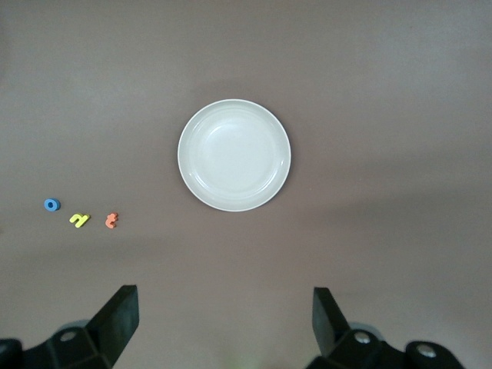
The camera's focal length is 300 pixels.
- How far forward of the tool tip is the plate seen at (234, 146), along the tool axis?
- 38.5 centimetres
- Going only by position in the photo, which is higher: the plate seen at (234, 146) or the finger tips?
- the plate seen at (234, 146)
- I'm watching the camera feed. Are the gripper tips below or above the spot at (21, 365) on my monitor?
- above
